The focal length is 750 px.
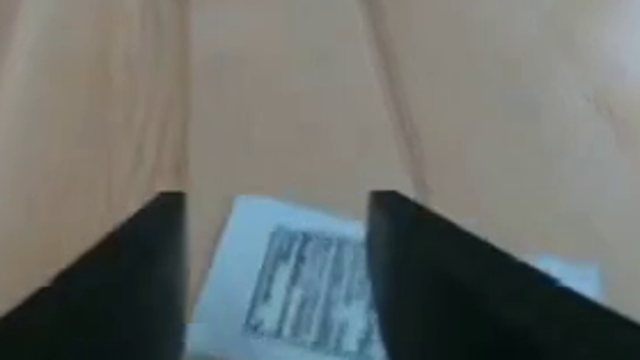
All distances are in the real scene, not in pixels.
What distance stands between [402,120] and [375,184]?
0.78 inches

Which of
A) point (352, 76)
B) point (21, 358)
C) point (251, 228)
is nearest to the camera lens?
point (21, 358)

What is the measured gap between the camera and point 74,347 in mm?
62

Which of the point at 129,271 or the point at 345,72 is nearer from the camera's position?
the point at 129,271

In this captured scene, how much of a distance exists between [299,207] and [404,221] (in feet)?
0.157

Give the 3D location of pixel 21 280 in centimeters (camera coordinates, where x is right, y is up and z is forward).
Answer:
(-5.3, -1.8, 12.8)

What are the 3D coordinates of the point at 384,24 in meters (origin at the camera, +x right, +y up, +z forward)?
(0.015, 0.038, 0.183)

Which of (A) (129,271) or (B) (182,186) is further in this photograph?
(B) (182,186)

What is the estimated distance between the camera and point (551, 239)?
0.143m

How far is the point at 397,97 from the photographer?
0.543 ft

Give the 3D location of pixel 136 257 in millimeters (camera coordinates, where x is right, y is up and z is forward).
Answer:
(-20, -9, 81)

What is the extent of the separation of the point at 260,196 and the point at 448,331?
67 mm

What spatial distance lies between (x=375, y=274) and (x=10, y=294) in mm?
65

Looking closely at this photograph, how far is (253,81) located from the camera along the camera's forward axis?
16.6 cm

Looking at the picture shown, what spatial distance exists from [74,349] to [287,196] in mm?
86

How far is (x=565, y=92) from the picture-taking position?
17.0 centimetres

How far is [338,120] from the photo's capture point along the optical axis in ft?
0.525

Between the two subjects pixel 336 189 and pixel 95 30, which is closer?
pixel 336 189

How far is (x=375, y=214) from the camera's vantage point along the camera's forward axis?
0.106 metres

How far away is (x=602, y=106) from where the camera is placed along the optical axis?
0.168m

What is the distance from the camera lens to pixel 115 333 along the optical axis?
6.5 cm

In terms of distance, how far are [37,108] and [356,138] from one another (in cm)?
6.9

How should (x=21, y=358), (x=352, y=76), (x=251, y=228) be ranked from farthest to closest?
(x=352, y=76) > (x=251, y=228) > (x=21, y=358)
